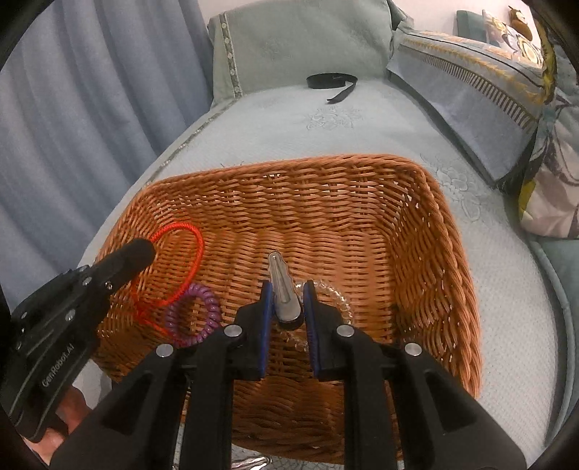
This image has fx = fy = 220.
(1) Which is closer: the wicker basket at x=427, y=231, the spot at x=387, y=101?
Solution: The wicker basket at x=427, y=231
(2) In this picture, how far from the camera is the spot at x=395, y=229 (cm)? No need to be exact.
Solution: 17 cm
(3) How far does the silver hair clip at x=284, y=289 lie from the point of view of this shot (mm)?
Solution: 122 mm
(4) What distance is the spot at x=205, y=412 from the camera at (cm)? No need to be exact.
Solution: 4 cm
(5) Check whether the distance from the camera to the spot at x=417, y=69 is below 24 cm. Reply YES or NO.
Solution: NO
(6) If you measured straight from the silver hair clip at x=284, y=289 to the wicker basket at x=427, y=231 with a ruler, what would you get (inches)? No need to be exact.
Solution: 4 in
